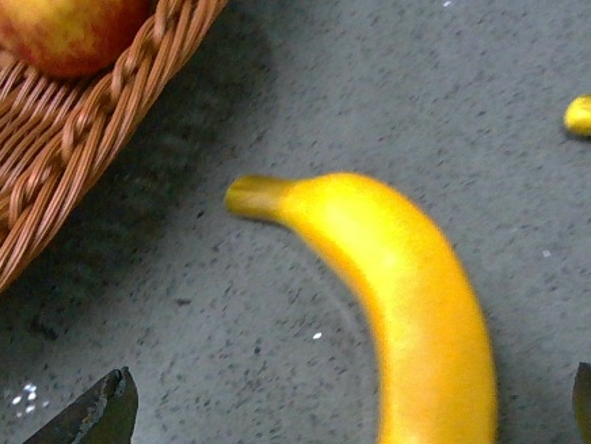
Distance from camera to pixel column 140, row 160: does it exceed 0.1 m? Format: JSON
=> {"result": true}
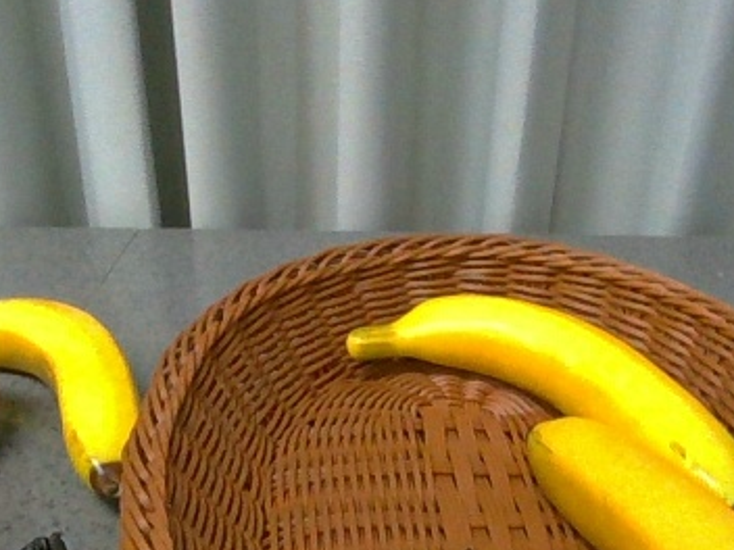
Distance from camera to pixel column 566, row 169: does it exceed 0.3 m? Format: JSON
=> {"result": true}
